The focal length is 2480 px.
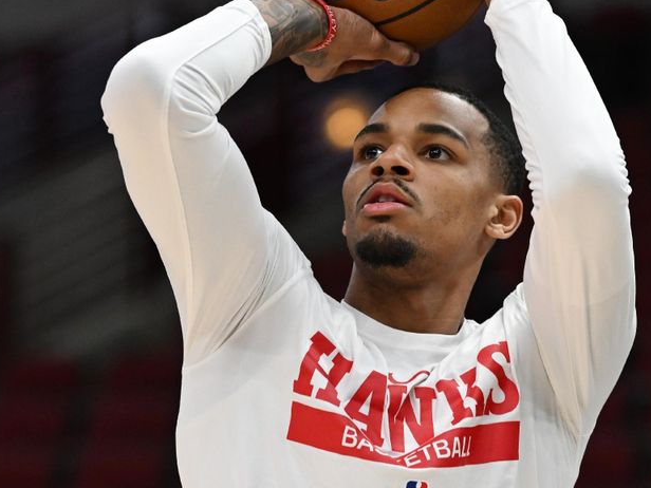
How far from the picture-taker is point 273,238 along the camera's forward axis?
452 centimetres

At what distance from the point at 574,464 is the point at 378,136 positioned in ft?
2.54

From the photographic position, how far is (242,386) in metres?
4.38

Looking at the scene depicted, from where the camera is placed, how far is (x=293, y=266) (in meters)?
4.66

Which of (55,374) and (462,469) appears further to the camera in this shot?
(55,374)

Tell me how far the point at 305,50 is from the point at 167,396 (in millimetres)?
10264

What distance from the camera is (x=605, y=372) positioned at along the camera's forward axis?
14.8 ft

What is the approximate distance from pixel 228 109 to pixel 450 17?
1340 centimetres

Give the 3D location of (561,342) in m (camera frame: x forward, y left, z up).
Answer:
(4.45, -0.42, -0.18)

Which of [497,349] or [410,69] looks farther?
[410,69]

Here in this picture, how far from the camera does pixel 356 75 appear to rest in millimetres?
17681

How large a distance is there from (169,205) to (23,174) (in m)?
14.5

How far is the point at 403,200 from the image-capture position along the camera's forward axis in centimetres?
471

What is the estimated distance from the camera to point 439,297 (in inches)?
196

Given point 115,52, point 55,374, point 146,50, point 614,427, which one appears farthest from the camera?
point 115,52

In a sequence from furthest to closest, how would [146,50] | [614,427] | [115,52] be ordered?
[115,52]
[614,427]
[146,50]

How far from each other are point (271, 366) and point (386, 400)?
22cm

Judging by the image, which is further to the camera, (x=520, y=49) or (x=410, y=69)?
(x=410, y=69)

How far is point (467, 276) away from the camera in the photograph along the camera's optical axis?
506cm

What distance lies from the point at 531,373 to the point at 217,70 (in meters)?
0.86

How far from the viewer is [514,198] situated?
5094 millimetres

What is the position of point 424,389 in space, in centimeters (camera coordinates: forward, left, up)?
(455, -18, -27)

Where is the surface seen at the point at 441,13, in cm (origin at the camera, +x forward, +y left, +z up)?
(487, -23, 45)
